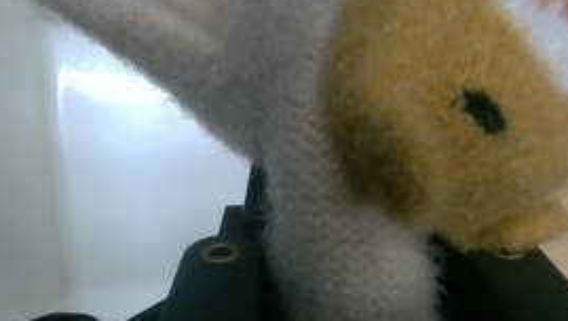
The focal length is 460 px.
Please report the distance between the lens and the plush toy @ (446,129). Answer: It's 2.5in away.
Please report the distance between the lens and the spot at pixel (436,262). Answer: It's 2.9in away.
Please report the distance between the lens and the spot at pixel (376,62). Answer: It's 2.5in away.
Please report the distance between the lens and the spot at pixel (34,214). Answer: It's 9.7in away.
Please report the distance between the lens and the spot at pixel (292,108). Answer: It's 2.7in away.
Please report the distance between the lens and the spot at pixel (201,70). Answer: It's 3.6in away.
